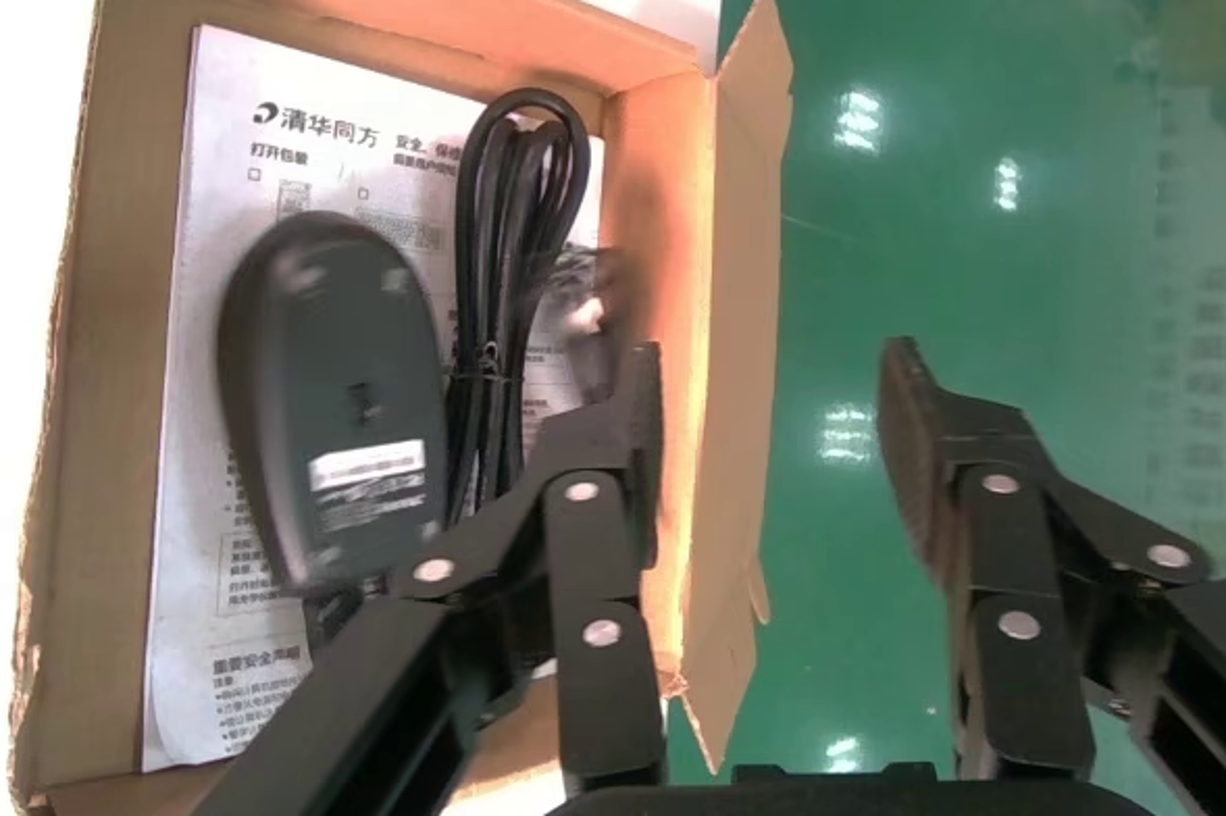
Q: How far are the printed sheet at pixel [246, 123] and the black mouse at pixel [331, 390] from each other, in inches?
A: 3.3 inches
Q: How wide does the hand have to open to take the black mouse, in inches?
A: 2.5 inches
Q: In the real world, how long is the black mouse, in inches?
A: 4.3 inches
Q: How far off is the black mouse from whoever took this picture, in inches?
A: 10.4 inches
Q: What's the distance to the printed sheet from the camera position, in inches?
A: 10.5 inches
